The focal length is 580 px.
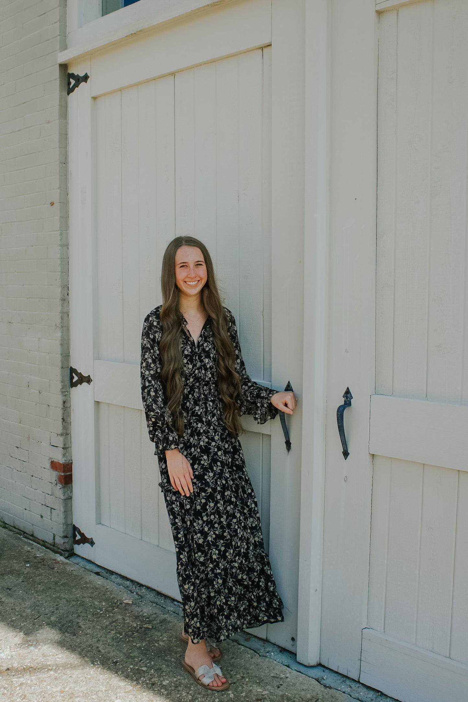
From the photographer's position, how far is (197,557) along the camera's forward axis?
223 centimetres

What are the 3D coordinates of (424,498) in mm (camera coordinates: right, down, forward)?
(662, 514, 2018)

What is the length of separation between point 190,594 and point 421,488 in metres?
0.95

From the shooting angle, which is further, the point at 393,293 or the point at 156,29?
the point at 156,29

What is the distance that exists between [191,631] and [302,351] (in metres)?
1.16

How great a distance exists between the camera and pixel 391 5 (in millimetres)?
1972

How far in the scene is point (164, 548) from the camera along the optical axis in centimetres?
288

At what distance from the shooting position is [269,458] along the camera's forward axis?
2.46 m

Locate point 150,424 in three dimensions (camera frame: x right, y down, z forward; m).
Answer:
(-0.32, 0.29, 2.24)

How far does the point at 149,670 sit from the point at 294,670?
1.86 ft

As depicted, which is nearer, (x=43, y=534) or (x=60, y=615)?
(x=60, y=615)

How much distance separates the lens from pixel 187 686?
2.19 meters

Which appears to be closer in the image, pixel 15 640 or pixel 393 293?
pixel 393 293

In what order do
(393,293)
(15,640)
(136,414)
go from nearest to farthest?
(393,293), (15,640), (136,414)

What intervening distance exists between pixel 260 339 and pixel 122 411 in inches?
39.0

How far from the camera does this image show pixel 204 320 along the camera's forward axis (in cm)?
238

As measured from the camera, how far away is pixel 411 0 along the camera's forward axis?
1.93 meters

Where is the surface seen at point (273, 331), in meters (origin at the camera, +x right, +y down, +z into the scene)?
(0.16, -0.08, 2.36)

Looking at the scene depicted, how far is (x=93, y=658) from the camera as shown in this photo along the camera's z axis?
2352 mm

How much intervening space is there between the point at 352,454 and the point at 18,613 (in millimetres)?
1753

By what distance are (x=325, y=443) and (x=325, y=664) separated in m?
0.89

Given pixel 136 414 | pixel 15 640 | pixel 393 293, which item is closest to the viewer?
pixel 393 293

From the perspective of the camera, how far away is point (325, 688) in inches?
84.9
